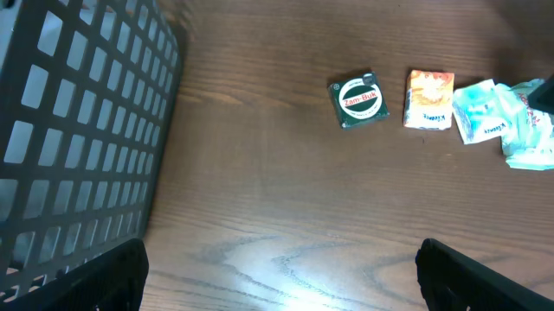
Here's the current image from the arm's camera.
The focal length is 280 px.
**Is the packet at (428, 113)'s width bigger than 3 cm? Reply YES or NO.**
YES

